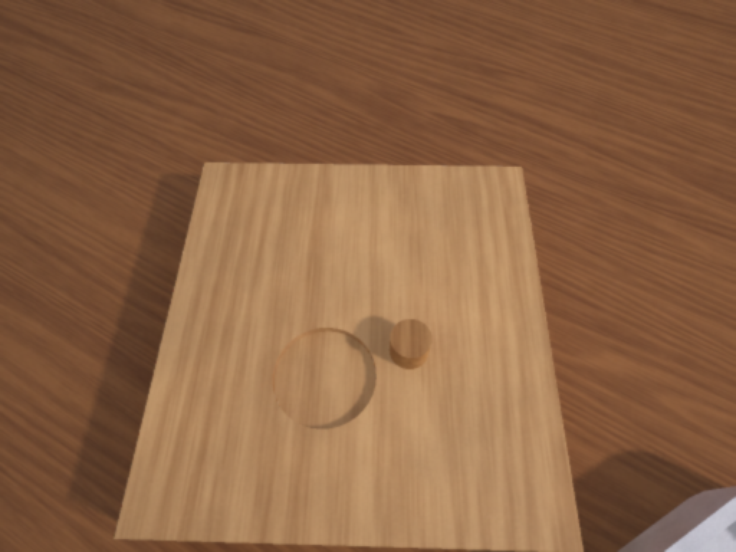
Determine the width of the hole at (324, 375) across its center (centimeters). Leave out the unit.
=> 5.2
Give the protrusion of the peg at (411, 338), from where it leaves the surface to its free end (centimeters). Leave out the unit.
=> 1.7
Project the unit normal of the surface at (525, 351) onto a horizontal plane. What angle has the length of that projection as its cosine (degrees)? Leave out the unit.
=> 90
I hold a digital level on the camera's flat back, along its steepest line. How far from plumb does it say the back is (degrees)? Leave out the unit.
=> 61
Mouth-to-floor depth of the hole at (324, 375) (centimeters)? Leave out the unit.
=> 0.5
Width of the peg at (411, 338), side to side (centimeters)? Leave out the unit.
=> 2.0
